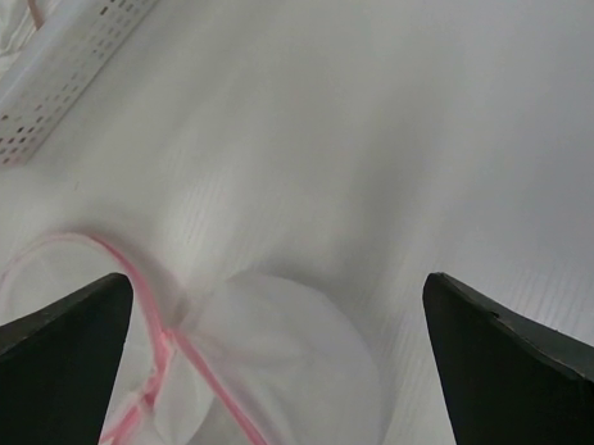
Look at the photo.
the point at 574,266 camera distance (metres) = 0.307
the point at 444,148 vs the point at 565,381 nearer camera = point at 565,381
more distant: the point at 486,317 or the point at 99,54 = point at 99,54
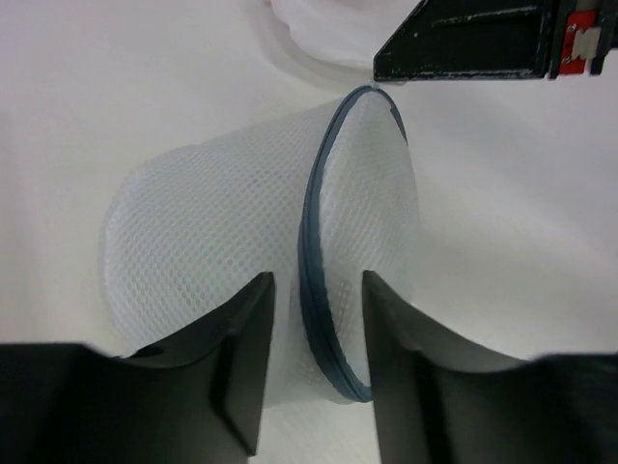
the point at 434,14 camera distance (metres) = 0.167
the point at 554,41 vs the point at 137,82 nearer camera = point at 554,41
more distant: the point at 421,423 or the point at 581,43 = point at 581,43
